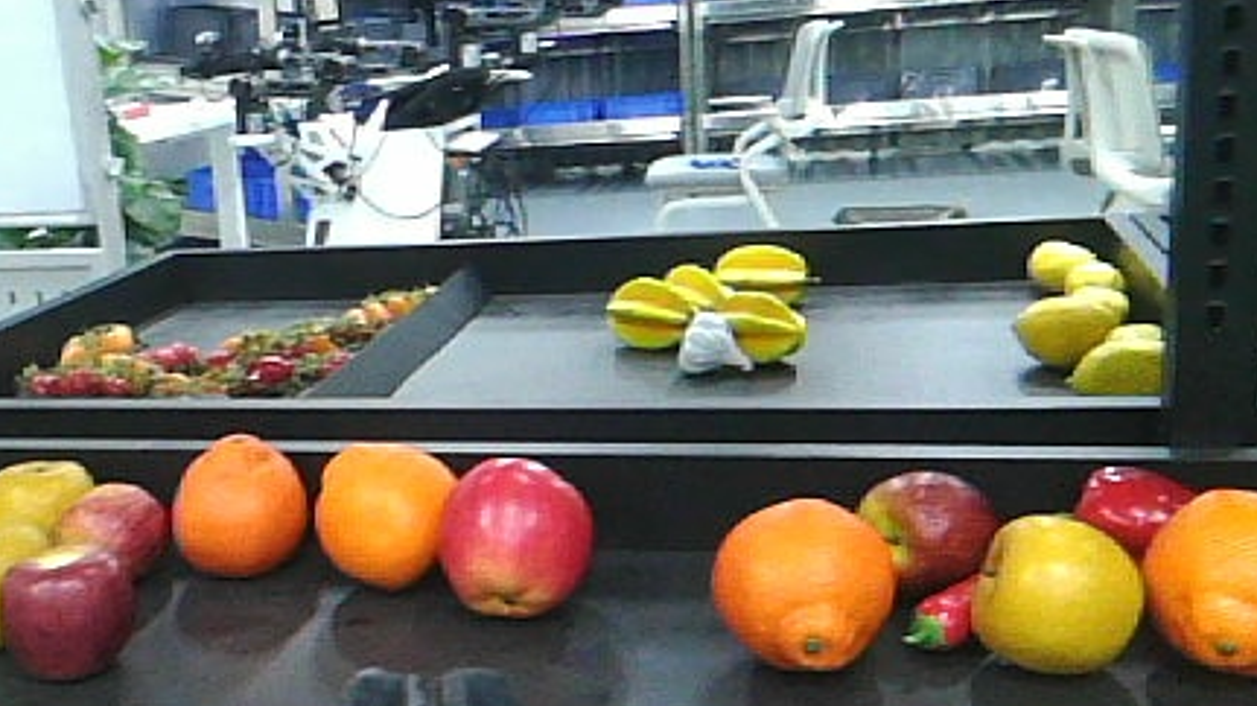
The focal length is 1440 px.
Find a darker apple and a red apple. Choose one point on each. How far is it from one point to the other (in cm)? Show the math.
Darker apple: pixel (937, 523), depth ≈ 82.7 cm
Red apple: pixel (514, 523), depth ≈ 84.8 cm
Offset in the image plane ≈ 24.1 cm
Depth offset = 84.8 - 82.7 = 2.1 cm
Total distance = √(offset in the image plane² + depth offset²) = √(24.1² + 2.1²) = 24.2 cm
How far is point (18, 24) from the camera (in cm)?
175.6
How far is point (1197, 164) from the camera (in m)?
0.83
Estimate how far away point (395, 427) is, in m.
1.10
